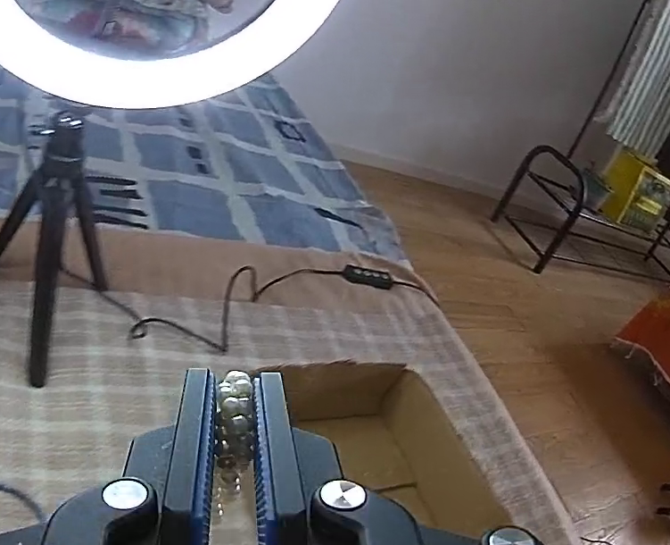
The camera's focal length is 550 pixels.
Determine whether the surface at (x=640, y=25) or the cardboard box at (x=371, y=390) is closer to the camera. the cardboard box at (x=371, y=390)
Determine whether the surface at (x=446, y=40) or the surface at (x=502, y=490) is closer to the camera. the surface at (x=502, y=490)
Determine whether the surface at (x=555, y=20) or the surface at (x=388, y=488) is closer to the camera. the surface at (x=388, y=488)
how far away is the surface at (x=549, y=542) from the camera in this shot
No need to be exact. approx. 18 inches
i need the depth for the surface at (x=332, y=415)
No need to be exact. approx. 19 inches
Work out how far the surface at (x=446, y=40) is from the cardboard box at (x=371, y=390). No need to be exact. approx. 65 inches
